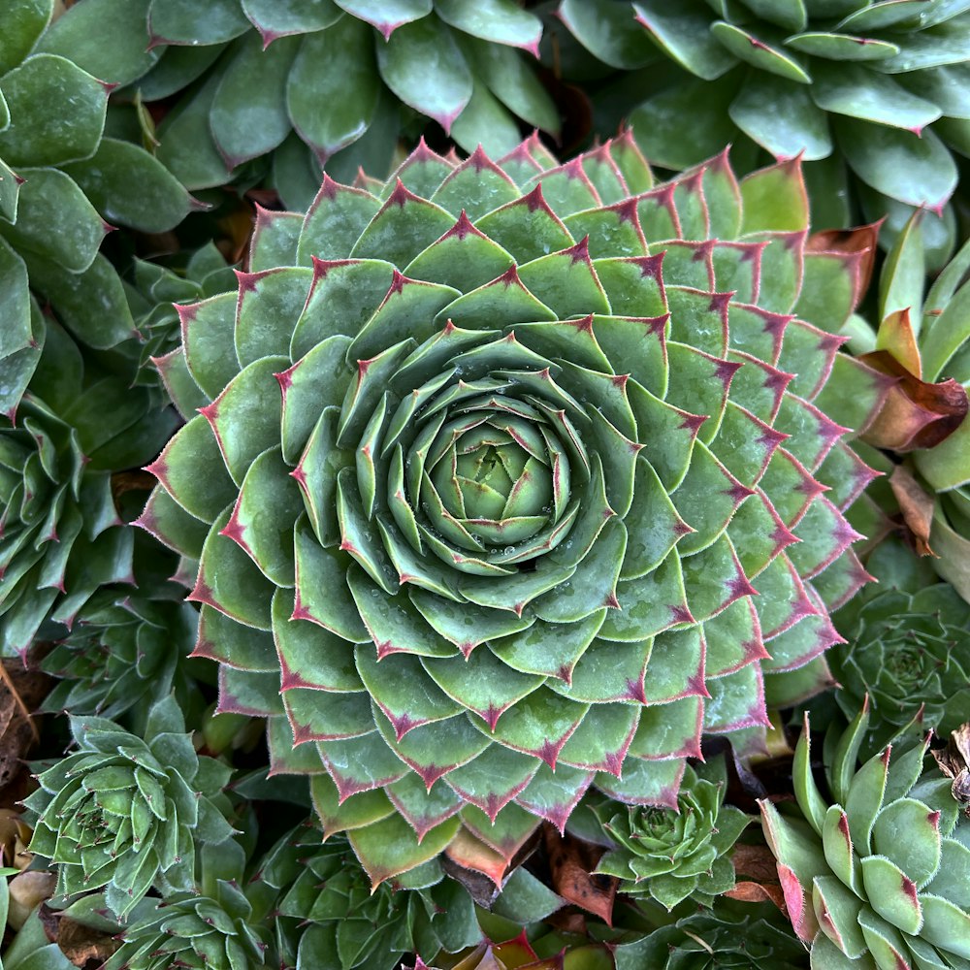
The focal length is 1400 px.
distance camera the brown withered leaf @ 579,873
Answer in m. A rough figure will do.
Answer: The camera is 0.25 m from the brown withered leaf @ 579,873.
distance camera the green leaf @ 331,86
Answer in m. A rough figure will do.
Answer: The camera is 0.26 m from the green leaf @ 331,86.
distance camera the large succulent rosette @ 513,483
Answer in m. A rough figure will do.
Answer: The camera is 0.22 m from the large succulent rosette @ 513,483.
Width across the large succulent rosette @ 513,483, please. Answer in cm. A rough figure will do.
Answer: Close to 12 cm.
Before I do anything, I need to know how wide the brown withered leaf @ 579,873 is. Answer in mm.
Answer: Best guess: 12 mm.
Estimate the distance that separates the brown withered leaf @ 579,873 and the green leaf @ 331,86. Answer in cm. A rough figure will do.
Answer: I get 15 cm.
